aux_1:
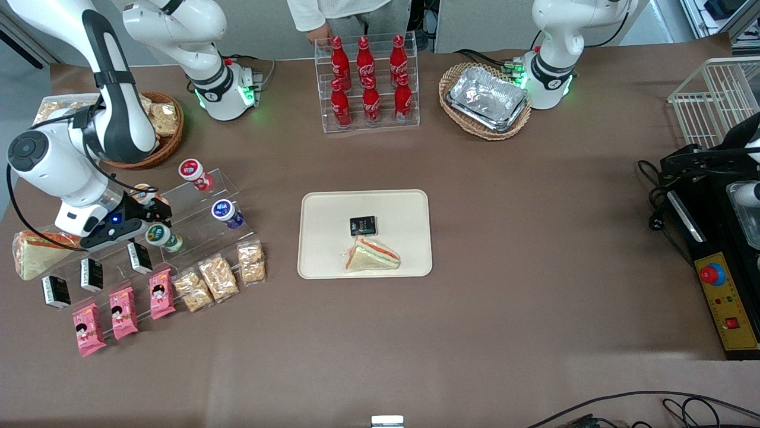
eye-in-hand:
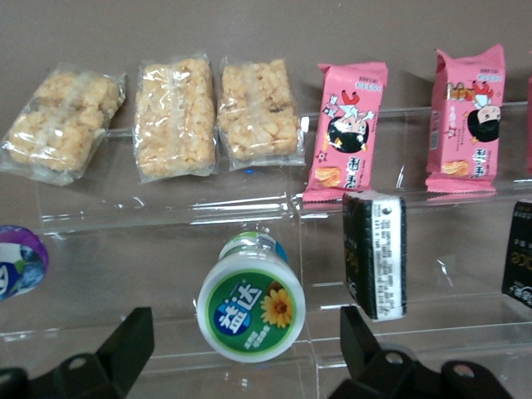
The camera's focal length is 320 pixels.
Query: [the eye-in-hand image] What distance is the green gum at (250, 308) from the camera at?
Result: Depth: 15.8 centimetres.
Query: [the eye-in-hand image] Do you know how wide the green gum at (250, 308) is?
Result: Maybe 5.4 centimetres.
